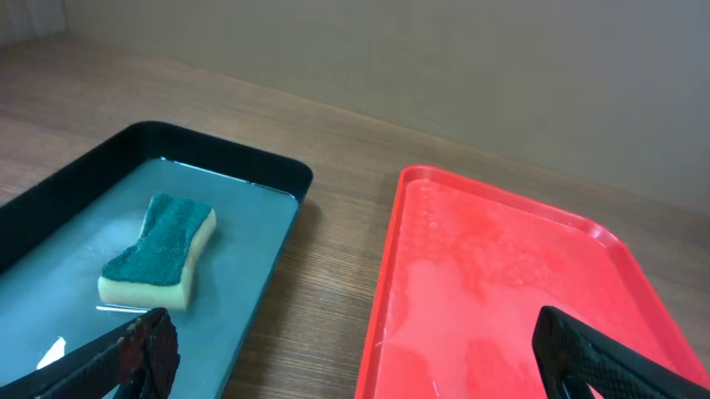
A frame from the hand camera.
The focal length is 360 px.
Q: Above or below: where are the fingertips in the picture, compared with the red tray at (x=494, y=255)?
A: below
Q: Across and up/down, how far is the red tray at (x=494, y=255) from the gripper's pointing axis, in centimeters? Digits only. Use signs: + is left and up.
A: (-15.1, -15.4)
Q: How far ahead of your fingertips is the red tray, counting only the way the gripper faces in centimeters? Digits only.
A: 25.5
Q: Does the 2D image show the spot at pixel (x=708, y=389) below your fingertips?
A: yes
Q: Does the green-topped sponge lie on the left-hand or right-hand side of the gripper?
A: left
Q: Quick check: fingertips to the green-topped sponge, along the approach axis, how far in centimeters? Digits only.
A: 12.0
